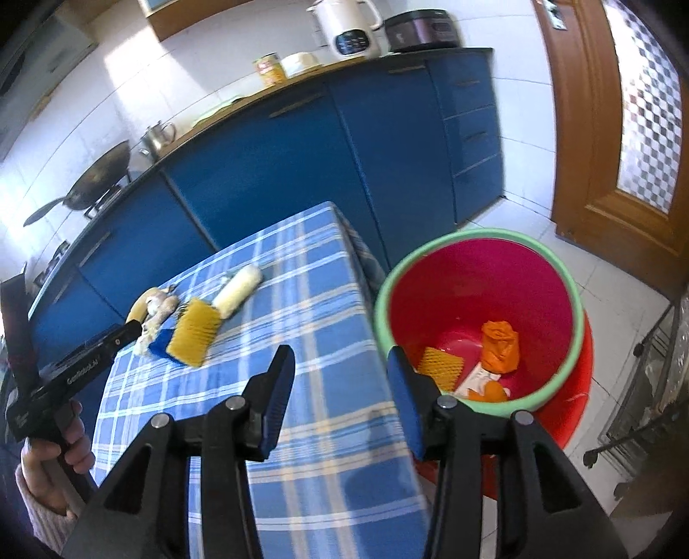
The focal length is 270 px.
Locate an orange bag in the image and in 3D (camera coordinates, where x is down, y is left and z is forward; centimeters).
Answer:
[500,348], at (10.6, -25.9, 37.2)

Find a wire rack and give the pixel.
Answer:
[646,387]

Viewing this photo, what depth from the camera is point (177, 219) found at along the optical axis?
0.561 m

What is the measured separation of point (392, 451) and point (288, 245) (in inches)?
13.62

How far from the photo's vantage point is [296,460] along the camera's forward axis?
0.188 meters

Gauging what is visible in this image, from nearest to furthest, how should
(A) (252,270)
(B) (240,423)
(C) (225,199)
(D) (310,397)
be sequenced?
(B) (240,423), (D) (310,397), (A) (252,270), (C) (225,199)

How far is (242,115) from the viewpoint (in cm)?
50.3

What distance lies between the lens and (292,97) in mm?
531

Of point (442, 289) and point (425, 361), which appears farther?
point (425, 361)

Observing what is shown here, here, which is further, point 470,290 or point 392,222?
point 392,222

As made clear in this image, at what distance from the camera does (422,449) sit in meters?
0.064

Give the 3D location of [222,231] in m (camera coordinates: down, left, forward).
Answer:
(-0.142, 0.317, 0.637)

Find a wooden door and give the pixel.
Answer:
[603,172]

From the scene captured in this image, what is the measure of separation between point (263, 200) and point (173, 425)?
0.664 meters

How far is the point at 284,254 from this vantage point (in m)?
0.412

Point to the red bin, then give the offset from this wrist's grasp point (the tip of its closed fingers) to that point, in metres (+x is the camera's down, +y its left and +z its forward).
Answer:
[383, 297], offset (-0.022, -0.045, 0.166)

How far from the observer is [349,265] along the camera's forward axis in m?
0.343

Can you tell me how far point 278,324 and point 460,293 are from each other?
28.0 centimetres

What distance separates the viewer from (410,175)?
0.823 metres

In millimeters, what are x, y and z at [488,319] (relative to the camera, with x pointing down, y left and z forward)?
(61, -256, 414)

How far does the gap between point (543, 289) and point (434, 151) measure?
0.715 m
